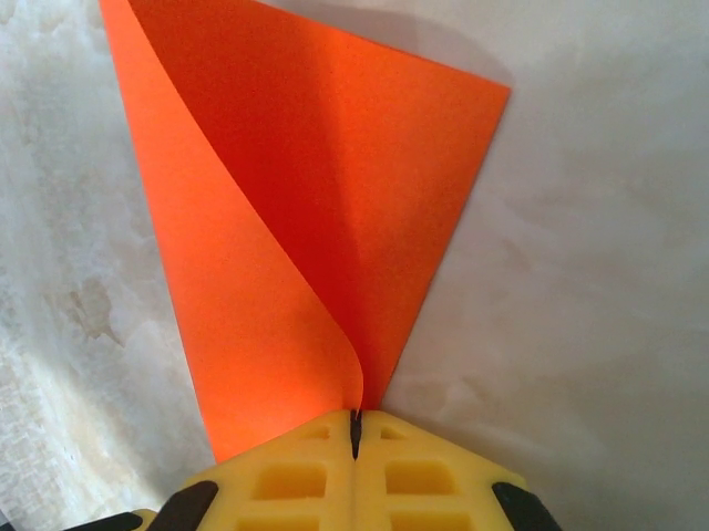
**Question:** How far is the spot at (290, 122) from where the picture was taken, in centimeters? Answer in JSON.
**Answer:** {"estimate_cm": 8.6}

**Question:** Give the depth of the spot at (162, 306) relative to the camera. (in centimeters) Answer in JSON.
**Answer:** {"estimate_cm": 14.3}

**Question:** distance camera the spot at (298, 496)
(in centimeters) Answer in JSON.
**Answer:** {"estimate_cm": 7.2}

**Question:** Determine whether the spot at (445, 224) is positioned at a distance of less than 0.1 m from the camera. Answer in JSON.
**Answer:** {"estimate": true}

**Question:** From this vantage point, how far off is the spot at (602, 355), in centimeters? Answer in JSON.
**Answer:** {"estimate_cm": 6.5}

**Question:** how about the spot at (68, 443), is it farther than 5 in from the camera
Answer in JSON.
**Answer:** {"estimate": true}

